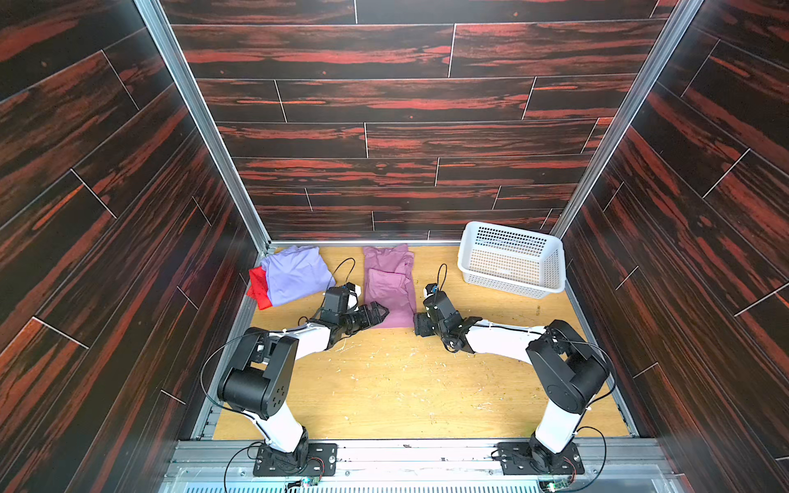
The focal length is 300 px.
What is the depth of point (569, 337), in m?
0.51
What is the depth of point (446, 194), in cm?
106.6
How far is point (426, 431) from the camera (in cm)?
80.1
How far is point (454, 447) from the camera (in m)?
0.79
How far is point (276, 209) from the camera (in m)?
1.14
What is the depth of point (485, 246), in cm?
119.5
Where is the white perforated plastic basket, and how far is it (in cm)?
(515, 261), 116.1 cm
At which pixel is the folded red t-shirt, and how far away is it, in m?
(257, 287), 1.057 m
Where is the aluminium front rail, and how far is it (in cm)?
(366, 466), 74.7 cm
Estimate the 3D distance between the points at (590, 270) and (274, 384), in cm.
103.1
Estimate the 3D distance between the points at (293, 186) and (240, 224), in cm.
25.4
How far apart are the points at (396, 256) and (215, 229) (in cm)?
61.6
